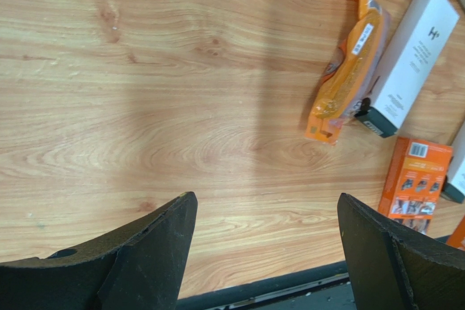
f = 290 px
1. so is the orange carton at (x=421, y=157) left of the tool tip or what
Nope.
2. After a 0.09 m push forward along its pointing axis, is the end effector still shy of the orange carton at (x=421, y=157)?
Yep.
